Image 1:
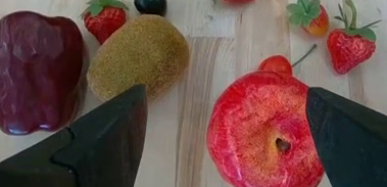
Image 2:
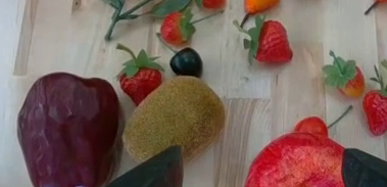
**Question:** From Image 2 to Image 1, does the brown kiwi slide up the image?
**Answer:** yes

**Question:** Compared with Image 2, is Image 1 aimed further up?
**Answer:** no

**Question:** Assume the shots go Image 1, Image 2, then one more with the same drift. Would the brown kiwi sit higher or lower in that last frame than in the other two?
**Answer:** lower

